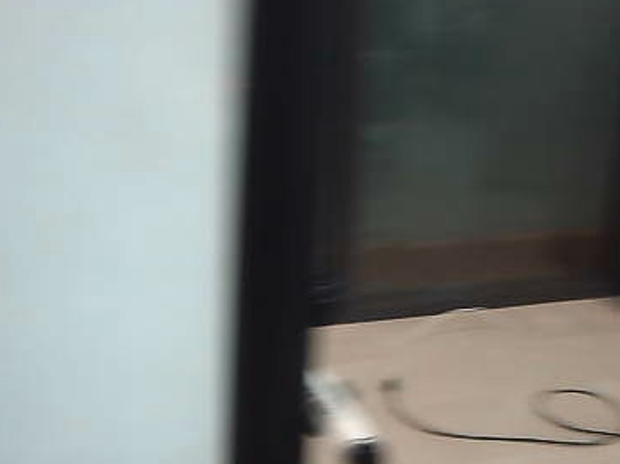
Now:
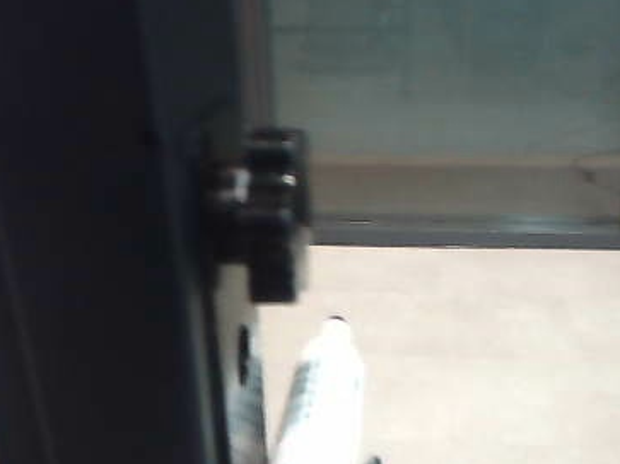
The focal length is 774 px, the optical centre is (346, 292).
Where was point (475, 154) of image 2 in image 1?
hidden
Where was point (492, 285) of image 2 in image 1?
hidden
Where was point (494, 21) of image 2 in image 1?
hidden
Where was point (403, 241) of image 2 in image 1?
hidden
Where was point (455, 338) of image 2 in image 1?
hidden
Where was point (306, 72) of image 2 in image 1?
hidden
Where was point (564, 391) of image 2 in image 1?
hidden
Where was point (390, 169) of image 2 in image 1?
hidden
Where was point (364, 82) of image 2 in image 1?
hidden
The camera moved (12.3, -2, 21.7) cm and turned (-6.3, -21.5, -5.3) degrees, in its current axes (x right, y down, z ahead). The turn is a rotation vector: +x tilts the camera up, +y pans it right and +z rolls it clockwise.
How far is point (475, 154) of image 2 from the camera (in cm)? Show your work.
Same point in image 1: hidden, so can't triangulate
Estimated depth ≈ 202.8 cm
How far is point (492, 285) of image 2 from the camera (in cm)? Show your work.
Same point in image 1: hidden, so can't triangulate
Estimated depth ≈ 201.2 cm
